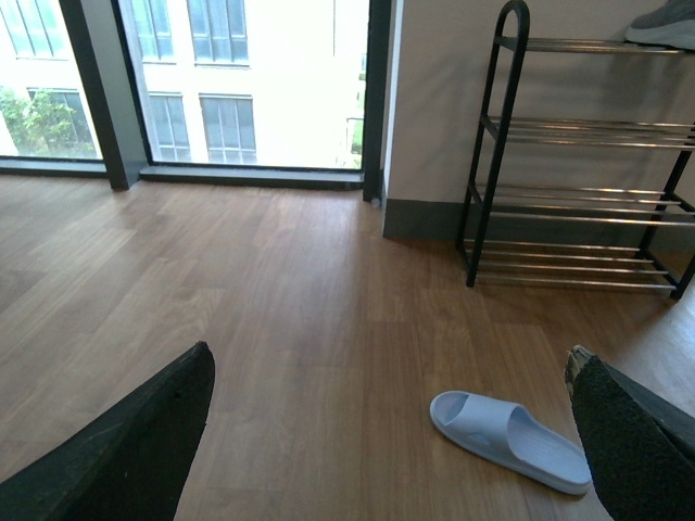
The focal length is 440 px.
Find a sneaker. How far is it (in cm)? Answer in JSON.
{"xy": [667, 26], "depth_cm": 82.8}
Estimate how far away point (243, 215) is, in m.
1.318
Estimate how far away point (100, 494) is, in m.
0.062
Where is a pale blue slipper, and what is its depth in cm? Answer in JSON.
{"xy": [491, 428], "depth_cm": 63.2}
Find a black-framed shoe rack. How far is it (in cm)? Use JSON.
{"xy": [645, 211], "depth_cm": 112.6}
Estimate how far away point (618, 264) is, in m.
1.104
